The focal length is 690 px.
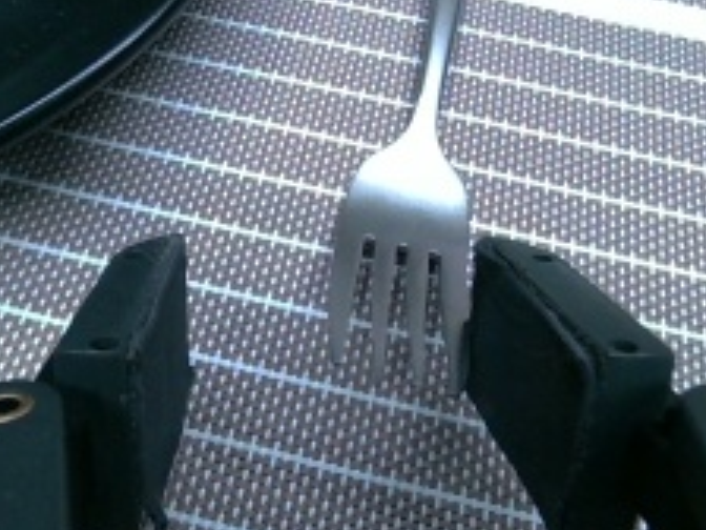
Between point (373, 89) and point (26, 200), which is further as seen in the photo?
point (373, 89)

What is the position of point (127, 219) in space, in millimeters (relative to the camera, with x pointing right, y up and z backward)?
(-42, 8, -123)

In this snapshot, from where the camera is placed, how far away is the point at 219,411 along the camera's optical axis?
0.110m

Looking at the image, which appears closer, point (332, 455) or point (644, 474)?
point (644, 474)

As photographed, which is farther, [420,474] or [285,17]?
[285,17]

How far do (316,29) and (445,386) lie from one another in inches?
3.27

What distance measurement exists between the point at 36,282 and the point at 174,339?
46 mm

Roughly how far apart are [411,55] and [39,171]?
0.268 ft

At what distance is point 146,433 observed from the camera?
0.070m

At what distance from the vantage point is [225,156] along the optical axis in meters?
0.133

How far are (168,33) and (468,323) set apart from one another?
0.090 m

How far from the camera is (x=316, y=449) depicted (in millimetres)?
109

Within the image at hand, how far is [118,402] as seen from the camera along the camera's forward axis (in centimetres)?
6.7

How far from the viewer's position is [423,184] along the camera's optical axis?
130 millimetres

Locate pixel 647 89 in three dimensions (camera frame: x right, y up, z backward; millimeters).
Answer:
(63, 38, -156)

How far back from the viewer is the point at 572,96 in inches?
5.98

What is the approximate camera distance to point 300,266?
0.406 ft
